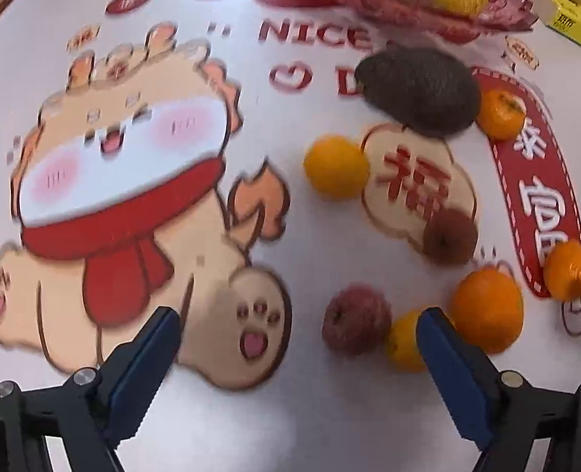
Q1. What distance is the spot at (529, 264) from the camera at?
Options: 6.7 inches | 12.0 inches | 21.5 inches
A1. 6.7 inches

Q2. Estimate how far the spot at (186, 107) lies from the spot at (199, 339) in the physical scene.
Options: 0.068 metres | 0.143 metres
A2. 0.143 metres

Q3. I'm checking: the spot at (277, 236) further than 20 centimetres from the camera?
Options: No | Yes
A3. No

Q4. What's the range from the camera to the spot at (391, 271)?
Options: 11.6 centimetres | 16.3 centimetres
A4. 16.3 centimetres

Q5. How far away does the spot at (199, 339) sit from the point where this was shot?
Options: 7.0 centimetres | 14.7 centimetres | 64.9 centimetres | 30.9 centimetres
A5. 14.7 centimetres

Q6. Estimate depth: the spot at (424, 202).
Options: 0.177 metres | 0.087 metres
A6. 0.177 metres

